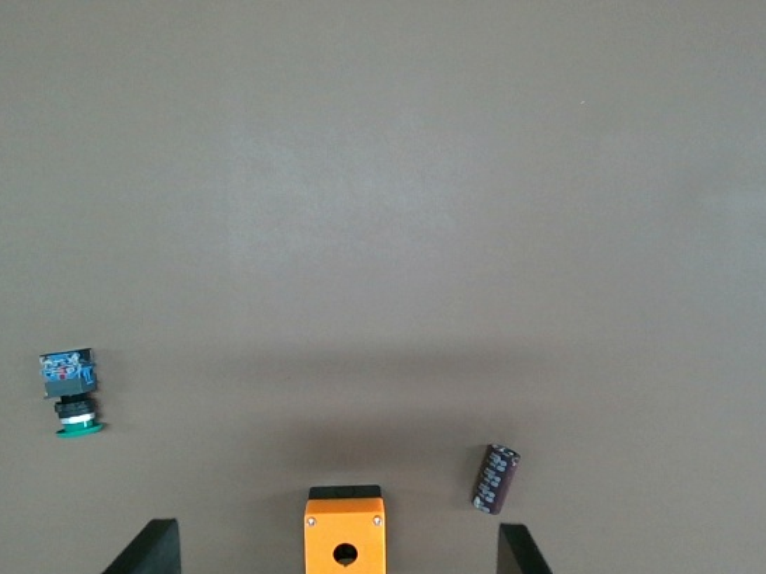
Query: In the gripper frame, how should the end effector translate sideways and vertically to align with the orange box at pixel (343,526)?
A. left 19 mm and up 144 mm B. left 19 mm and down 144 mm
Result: B
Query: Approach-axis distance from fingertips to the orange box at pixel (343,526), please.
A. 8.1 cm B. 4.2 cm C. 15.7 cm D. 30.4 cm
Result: D
